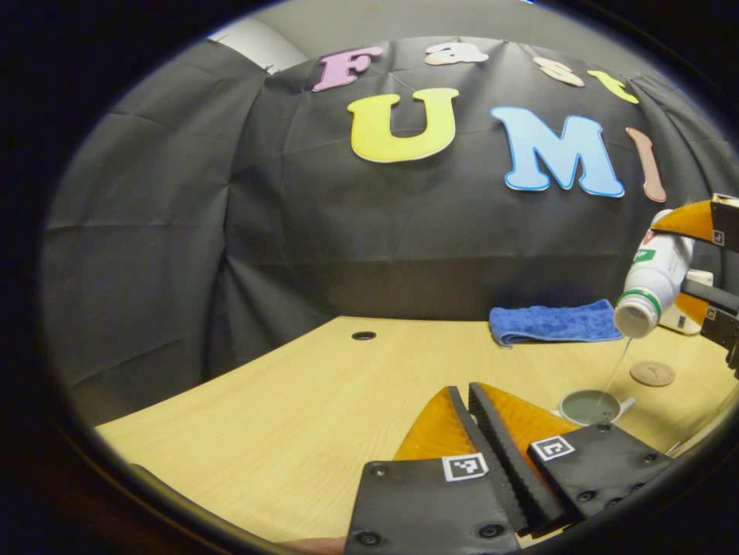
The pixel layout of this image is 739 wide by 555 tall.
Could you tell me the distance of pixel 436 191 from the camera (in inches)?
23.20

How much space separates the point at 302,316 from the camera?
78.0 cm

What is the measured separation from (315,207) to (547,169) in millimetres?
672

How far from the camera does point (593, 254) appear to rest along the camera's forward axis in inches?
17.31

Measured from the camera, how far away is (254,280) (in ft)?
2.57

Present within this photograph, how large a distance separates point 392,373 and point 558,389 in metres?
0.26

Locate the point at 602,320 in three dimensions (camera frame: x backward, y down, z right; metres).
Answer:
(-0.352, 0.111, 0.517)

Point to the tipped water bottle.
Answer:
(653, 282)

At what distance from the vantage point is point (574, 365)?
27.1 centimetres

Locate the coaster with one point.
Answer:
(652, 373)

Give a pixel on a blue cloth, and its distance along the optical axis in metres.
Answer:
(556, 324), 0.415 metres

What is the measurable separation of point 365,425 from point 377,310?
0.48 m

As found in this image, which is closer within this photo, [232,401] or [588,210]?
[232,401]

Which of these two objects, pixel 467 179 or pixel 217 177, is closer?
pixel 467 179

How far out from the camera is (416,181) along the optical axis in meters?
0.60

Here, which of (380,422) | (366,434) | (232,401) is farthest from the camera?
(232,401)

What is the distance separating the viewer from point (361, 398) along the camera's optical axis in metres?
0.29

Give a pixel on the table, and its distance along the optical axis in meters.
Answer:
[309, 401], 0.279 meters

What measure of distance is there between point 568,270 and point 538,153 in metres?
0.38

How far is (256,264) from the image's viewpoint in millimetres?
774

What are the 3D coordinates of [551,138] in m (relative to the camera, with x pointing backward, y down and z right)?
(-0.433, -0.458, 0.492)
